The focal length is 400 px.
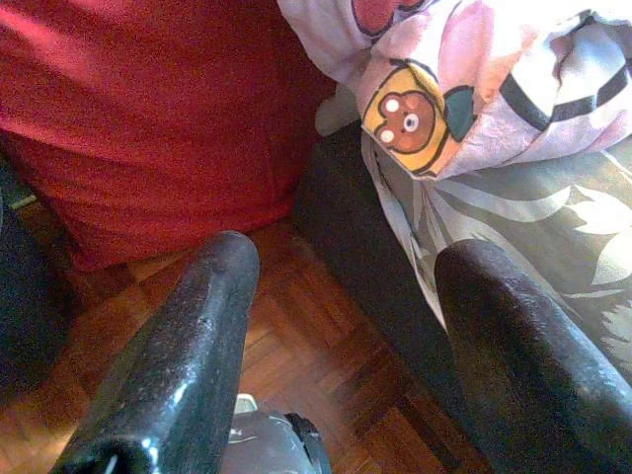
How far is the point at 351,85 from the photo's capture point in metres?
0.398

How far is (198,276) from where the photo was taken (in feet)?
0.249

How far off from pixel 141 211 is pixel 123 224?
3.4cm

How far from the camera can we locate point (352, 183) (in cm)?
46.7

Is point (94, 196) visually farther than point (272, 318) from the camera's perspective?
No

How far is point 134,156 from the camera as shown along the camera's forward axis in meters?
0.419

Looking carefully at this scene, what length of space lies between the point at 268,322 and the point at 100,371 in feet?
0.774

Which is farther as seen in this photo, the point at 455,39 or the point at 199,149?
the point at 199,149

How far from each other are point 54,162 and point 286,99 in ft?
0.858

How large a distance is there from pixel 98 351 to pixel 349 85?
1.562ft

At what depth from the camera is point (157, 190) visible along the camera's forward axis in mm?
479

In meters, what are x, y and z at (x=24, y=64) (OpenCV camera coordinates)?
(-0.223, -0.131, 0.299)

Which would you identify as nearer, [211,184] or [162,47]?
[162,47]

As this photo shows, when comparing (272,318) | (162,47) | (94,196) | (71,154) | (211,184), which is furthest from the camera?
(272,318)

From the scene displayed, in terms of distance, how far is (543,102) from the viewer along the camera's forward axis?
239 mm

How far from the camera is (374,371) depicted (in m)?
0.609

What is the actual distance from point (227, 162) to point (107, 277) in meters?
0.264

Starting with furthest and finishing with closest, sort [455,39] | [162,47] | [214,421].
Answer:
[162,47] > [455,39] > [214,421]

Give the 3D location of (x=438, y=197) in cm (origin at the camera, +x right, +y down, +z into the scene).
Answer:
(11.0, -3.5, 36.0)

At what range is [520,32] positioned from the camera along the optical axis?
26.5 centimetres

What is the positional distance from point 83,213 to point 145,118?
0.540ft

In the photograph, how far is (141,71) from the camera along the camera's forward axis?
343 mm

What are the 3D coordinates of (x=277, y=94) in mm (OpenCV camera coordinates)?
(-47, -168, 468)
